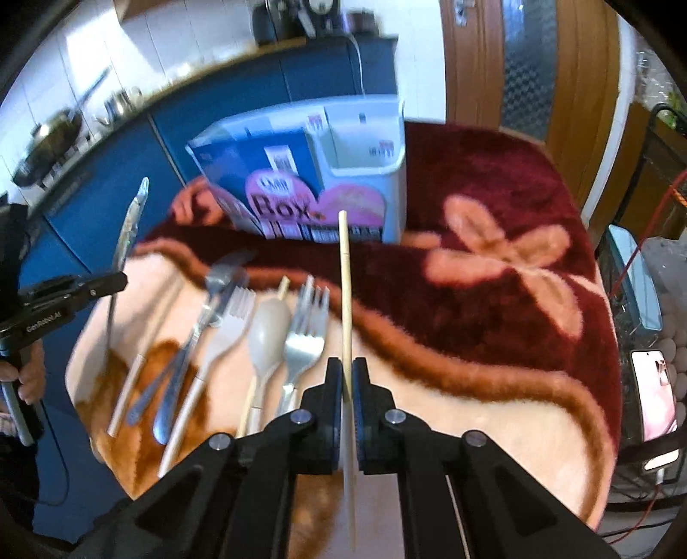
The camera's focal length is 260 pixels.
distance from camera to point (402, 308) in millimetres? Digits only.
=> 178
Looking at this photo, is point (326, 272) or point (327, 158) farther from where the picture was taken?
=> point (326, 272)
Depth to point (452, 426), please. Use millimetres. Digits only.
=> 130
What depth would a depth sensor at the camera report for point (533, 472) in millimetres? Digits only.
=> 99
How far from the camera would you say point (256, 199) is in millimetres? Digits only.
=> 203
